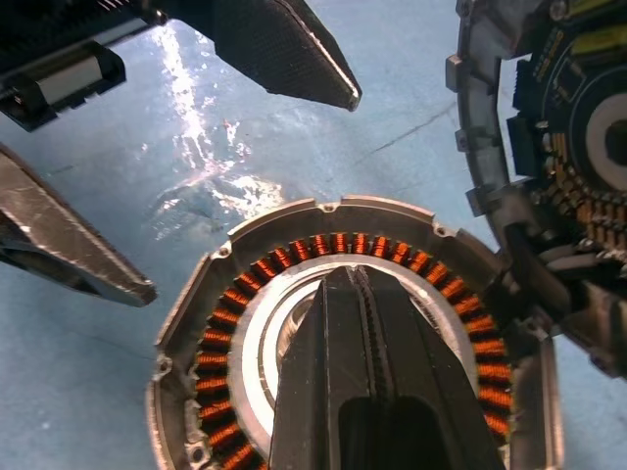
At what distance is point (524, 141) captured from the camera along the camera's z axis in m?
0.085

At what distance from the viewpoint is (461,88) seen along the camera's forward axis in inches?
3.61

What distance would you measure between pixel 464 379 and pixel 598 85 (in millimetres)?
54

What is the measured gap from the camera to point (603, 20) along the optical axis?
59 millimetres

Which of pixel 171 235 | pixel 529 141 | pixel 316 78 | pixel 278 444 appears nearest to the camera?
pixel 278 444

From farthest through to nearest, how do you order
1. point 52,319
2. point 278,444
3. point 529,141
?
point 52,319 > point 529,141 > point 278,444

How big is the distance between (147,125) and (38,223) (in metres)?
0.143

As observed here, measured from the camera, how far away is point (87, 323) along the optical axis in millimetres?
130

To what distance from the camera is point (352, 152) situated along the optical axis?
0.577 ft

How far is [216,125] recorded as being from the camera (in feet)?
0.630

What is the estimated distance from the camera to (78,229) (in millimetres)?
68

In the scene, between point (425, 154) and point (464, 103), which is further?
point (425, 154)

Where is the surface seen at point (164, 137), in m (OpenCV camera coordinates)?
(-0.070, -0.048, 0.188)

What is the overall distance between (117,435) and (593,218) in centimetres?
13.0

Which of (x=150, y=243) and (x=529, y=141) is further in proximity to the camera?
(x=150, y=243)

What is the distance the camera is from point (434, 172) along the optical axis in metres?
0.165

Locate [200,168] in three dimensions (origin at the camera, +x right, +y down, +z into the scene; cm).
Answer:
(-4.9, -3.1, 17.5)

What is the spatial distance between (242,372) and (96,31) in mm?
104

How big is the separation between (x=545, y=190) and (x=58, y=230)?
97mm

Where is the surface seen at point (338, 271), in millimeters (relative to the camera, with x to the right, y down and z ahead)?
(8, 9, 98)

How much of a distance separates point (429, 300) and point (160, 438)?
7.5 centimetres

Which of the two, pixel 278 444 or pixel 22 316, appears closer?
pixel 278 444

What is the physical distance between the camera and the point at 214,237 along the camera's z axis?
0.151 m
